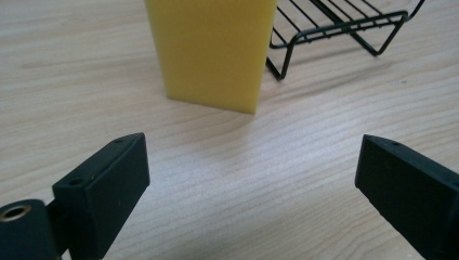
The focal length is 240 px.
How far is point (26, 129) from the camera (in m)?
0.159
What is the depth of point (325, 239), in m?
0.131
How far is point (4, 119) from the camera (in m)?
0.162
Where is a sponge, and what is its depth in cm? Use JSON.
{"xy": [213, 49], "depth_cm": 13.5}
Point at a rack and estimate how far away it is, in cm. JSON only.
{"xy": [346, 27], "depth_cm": 17.1}
